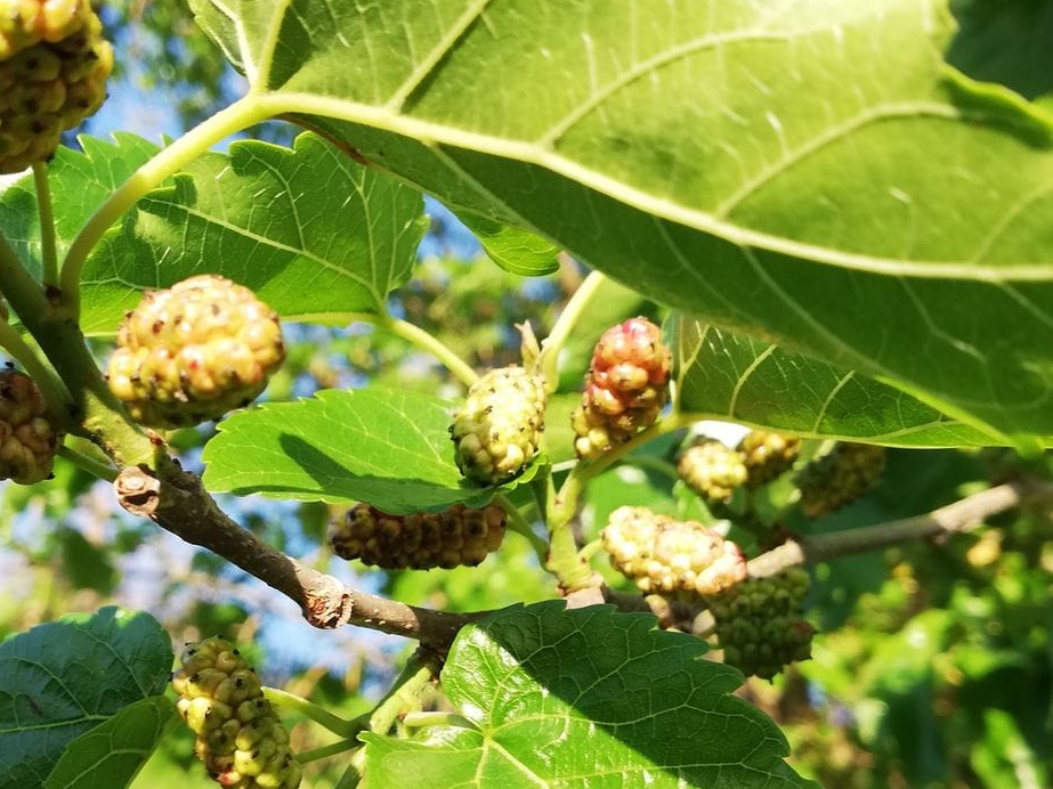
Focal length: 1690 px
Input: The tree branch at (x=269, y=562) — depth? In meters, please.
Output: Close to 0.153 m.
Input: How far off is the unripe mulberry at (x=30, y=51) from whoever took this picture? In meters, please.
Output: Around 0.126 m.
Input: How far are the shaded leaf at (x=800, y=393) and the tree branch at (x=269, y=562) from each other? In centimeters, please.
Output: I get 5.4 cm.
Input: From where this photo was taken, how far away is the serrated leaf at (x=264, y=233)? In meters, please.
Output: The depth is 0.182 m.
